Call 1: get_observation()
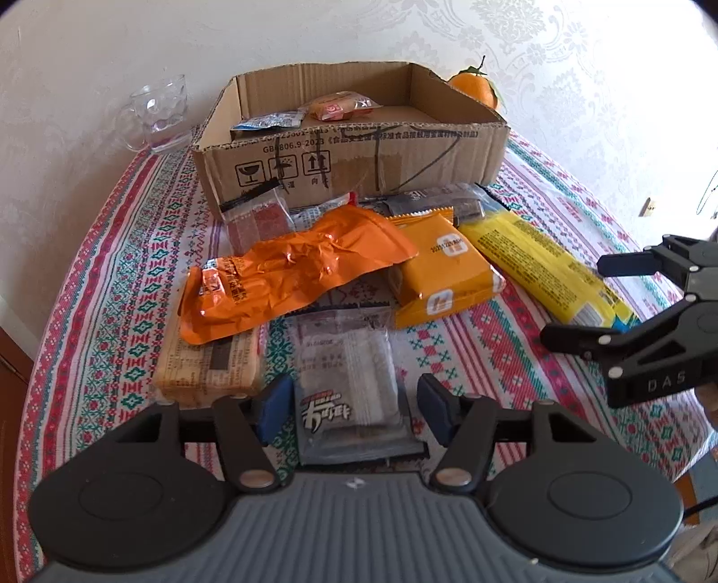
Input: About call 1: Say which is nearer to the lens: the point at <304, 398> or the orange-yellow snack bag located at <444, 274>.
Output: The point at <304, 398>
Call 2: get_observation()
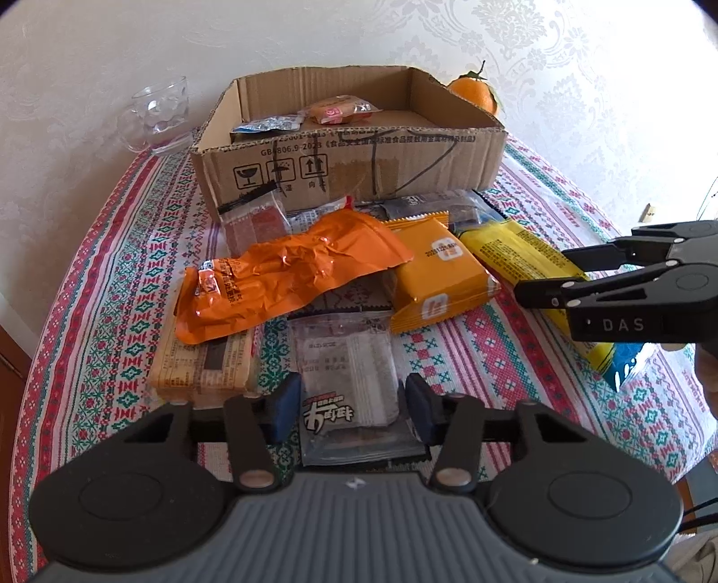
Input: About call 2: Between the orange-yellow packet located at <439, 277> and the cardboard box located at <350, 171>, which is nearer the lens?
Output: The orange-yellow packet
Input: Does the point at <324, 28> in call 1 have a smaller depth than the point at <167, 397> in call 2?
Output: No
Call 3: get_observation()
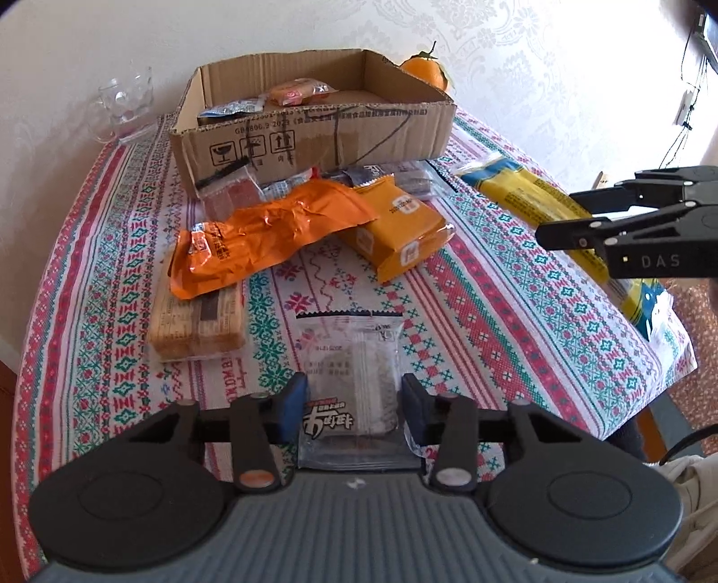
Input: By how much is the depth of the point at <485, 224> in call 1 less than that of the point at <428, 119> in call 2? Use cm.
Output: 14.1 centimetres
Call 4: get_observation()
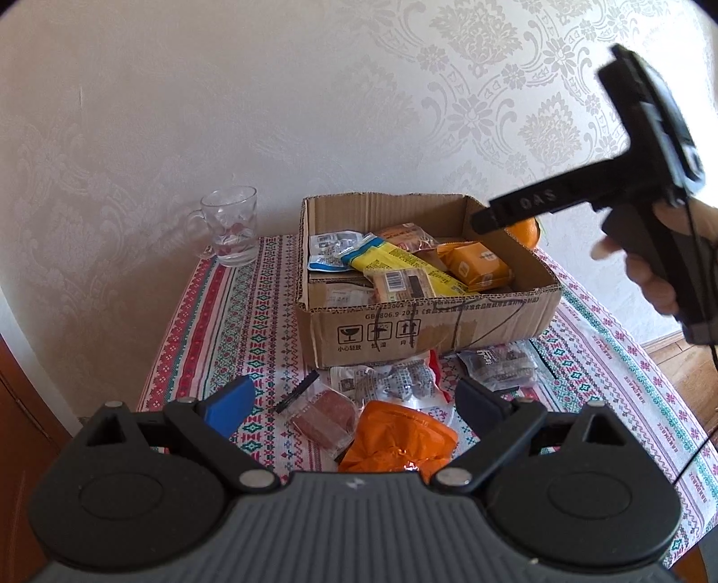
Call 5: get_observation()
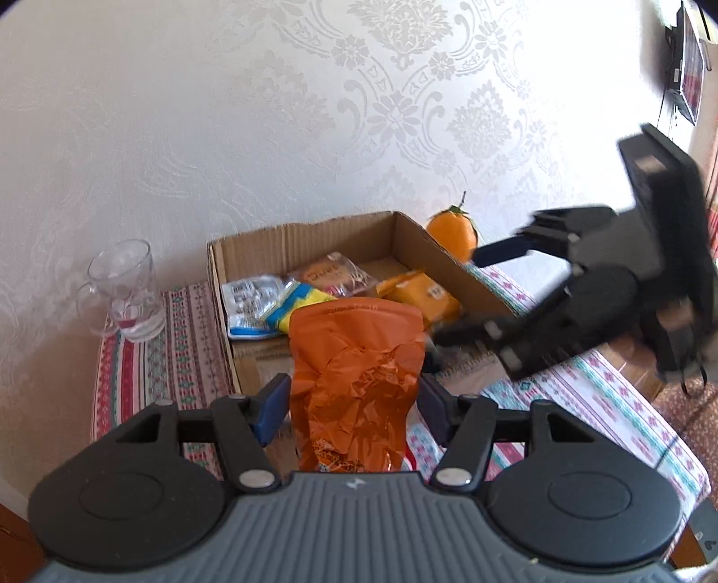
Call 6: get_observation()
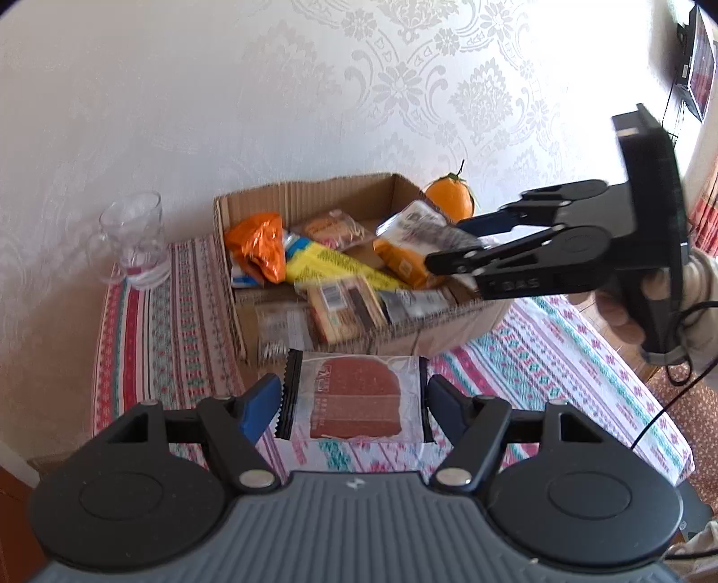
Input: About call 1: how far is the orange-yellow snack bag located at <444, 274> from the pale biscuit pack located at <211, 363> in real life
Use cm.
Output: 12.9 centimetres
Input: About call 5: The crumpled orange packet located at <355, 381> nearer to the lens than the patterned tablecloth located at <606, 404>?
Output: Yes
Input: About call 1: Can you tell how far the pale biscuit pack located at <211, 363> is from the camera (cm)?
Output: 14.9 centimetres
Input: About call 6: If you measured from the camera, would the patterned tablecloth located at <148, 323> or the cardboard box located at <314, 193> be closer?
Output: The patterned tablecloth
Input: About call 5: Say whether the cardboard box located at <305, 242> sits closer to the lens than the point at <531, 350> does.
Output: No
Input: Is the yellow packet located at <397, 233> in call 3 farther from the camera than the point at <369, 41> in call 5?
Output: No
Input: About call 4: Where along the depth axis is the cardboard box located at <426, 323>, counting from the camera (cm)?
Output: 27.2 centimetres
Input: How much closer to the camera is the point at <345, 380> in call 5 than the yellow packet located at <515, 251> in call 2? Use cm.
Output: 7.5 centimetres
